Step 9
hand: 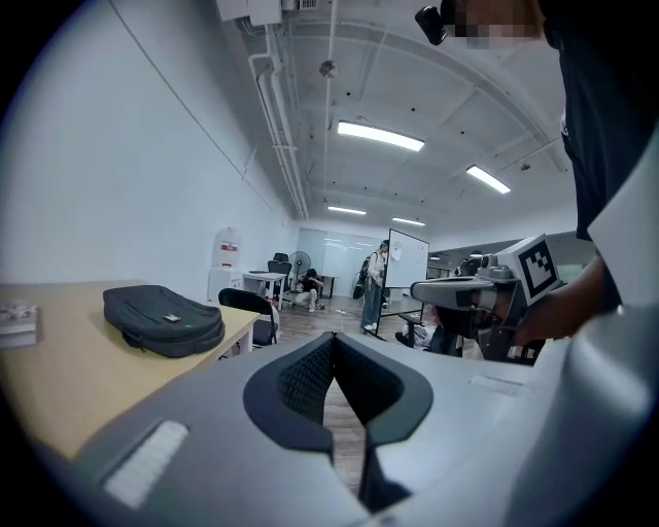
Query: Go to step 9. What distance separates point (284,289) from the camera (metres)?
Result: about 3.16 meters
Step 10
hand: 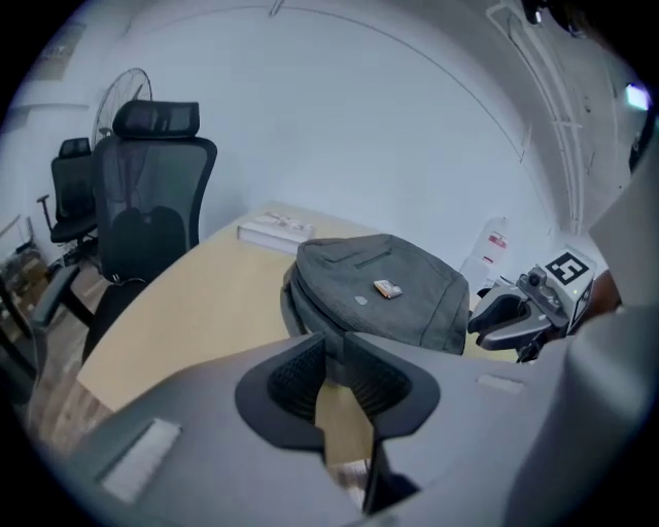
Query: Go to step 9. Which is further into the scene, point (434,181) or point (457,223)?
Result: point (457,223)
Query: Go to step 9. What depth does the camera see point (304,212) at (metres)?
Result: about 4.43 meters
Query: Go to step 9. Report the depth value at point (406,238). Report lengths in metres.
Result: about 2.33 meters
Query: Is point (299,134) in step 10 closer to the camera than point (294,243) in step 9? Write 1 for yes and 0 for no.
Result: 1
